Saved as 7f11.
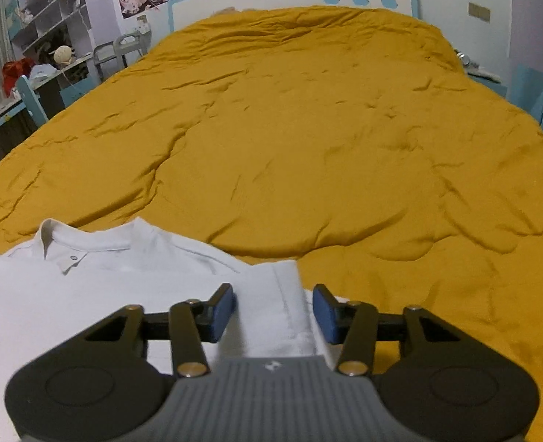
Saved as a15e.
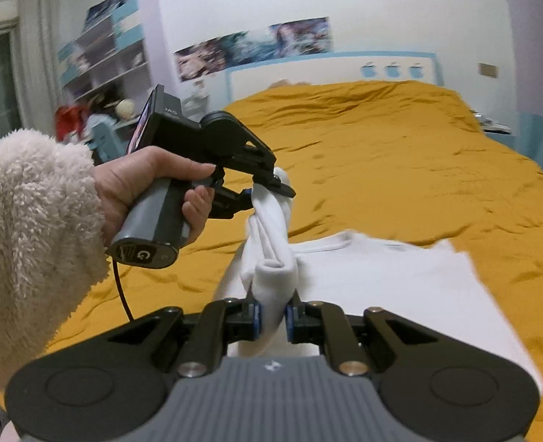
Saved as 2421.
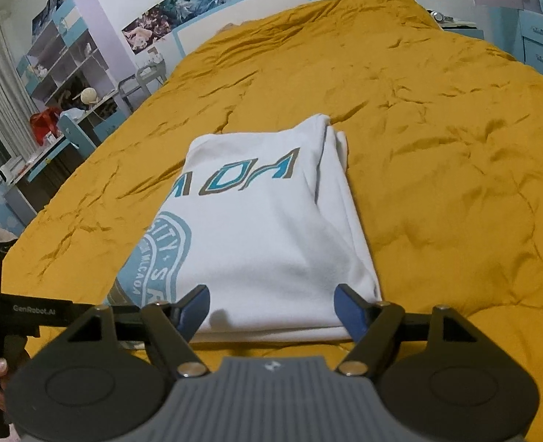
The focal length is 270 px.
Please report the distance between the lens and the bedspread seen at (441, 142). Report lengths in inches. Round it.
11

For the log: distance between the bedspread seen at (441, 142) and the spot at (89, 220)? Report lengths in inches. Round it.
26

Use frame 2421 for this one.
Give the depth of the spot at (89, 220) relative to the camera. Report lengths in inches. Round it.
21

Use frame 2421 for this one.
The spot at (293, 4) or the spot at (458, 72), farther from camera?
spot at (293, 4)

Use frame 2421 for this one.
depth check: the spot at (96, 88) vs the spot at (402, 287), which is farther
spot at (96, 88)

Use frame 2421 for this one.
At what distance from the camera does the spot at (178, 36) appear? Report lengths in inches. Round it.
72

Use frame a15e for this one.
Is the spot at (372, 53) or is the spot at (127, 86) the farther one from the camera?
spot at (127, 86)

